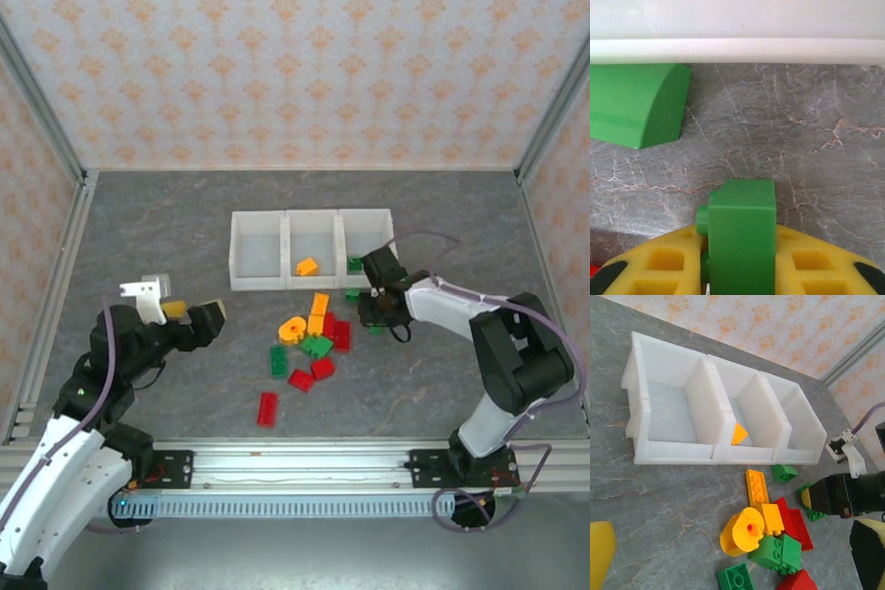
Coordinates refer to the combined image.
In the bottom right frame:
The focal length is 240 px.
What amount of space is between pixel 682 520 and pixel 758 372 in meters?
0.308

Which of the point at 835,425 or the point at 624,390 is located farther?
the point at 835,425

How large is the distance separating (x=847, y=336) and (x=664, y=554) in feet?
2.758

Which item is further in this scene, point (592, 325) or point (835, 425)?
point (835, 425)

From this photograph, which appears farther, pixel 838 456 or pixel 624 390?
pixel 838 456

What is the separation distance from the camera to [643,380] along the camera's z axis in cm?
28.9

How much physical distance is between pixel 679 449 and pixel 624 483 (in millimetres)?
78

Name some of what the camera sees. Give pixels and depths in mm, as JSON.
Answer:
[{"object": "yellow round brick", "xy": [746, 530], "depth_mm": 308}]

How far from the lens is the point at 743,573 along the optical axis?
0.288 metres

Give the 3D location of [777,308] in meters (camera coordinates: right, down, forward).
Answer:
(0.106, -0.353, 0.637)

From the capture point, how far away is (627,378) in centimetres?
34.3

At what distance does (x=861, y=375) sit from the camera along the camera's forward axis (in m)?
0.858

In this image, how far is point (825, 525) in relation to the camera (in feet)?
1.487

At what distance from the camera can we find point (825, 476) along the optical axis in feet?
1.806

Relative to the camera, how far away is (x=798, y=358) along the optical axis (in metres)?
0.817

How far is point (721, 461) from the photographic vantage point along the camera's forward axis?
0.354m

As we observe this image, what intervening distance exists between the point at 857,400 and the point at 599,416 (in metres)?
0.827

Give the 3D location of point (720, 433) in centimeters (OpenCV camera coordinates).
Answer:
(-2.5, -1.3, 33.9)
